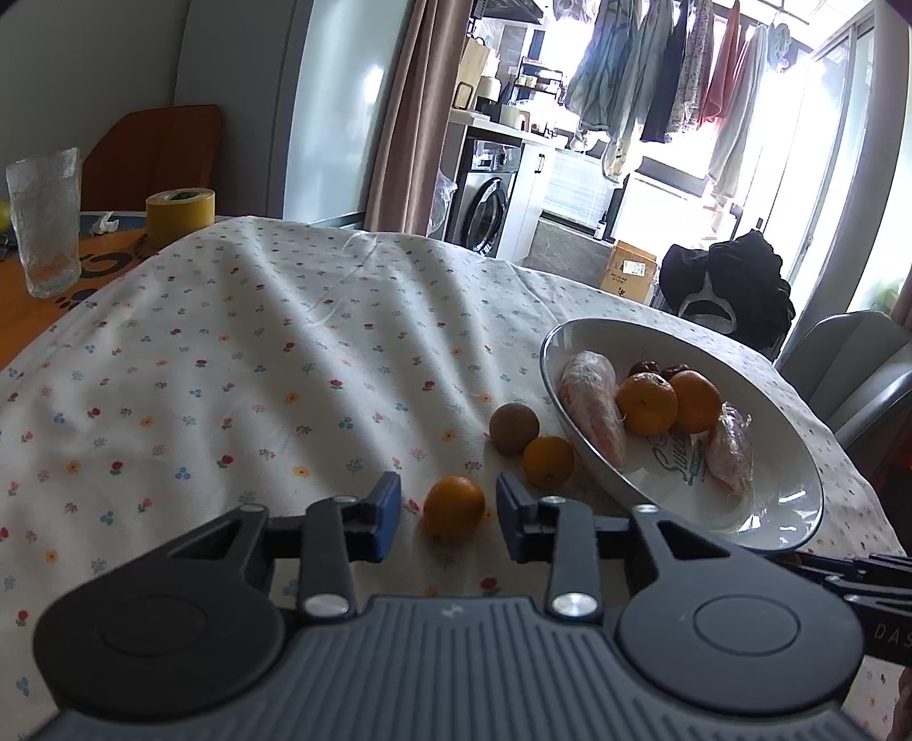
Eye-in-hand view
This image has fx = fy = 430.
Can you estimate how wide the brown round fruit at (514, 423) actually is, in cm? Close to 2.6 cm.
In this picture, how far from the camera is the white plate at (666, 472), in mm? Around 219 mm.
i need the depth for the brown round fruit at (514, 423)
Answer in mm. It's roughly 208 mm from the lens.
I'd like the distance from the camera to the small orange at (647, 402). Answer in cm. The small orange at (647, 402) sits about 22.9 cm away.
